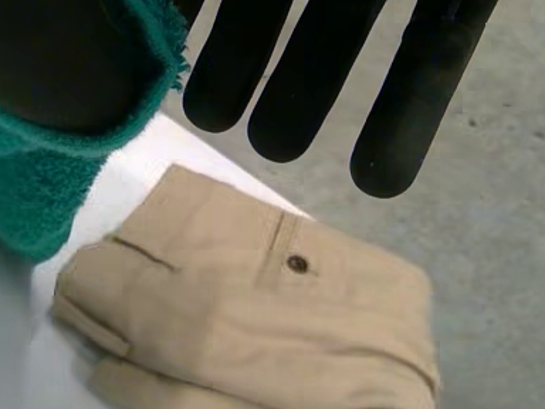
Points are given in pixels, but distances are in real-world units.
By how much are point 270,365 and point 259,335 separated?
0.059 feet

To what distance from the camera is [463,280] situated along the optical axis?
2.466 feet

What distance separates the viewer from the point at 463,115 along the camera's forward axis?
654 millimetres

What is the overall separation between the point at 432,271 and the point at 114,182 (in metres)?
0.45

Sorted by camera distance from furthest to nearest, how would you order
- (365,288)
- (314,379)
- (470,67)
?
(470,67) > (365,288) > (314,379)

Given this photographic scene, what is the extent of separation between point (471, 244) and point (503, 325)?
0.433ft

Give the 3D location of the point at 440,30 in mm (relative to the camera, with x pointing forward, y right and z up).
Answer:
(119, 35, 36)

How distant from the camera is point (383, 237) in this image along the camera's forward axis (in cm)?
73.6

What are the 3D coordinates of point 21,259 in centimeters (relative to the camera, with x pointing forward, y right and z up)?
(34.0, -15.8, -3.5)

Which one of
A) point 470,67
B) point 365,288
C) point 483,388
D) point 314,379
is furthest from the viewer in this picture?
point 483,388

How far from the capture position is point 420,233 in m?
0.73

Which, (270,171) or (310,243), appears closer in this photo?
(310,243)

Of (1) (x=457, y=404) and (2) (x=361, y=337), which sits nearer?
(2) (x=361, y=337)

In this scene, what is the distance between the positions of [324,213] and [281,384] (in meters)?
0.44

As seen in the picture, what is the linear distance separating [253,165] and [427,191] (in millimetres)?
214

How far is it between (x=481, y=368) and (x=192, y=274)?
60.8 cm

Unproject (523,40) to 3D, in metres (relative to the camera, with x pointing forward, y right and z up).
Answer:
(0.609, 0.261, 0.173)

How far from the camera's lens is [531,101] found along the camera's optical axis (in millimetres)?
638

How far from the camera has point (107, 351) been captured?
1.092 ft

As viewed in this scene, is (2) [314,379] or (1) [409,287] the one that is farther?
(1) [409,287]

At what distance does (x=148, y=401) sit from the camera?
29.8 centimetres

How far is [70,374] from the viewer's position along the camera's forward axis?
1.009ft

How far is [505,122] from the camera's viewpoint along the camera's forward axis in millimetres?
653
